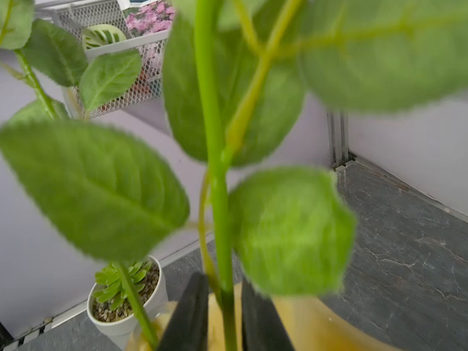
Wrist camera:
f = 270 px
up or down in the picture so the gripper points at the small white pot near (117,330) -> down
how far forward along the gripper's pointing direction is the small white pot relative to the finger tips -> 11.3 cm
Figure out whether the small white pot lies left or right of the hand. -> left
